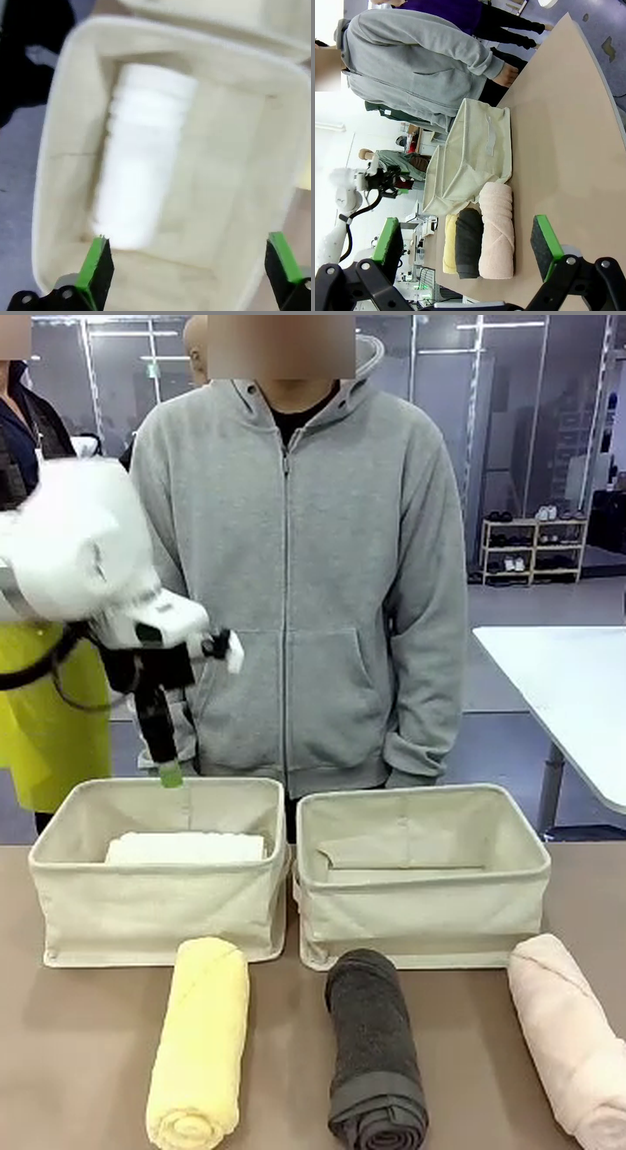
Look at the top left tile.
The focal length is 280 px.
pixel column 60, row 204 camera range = 0.299 m
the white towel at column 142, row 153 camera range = 0.289 m
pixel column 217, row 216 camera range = 0.364 m
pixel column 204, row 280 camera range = 0.353 m
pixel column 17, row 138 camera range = 1.186 m
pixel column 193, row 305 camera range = 0.301 m
